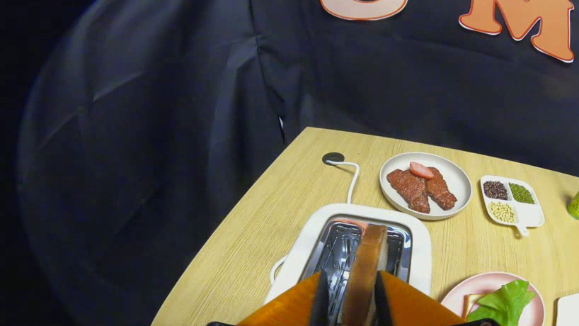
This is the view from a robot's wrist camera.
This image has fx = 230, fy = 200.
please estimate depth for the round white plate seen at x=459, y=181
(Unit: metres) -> 0.405 metres
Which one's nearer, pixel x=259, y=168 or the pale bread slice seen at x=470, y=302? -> the pale bread slice seen at x=470, y=302
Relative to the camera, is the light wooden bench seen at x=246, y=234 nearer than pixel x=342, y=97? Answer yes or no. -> yes
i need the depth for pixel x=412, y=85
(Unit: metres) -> 0.589 metres
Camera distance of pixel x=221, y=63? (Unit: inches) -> 27.0 inches
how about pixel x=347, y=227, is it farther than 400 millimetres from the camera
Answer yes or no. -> no
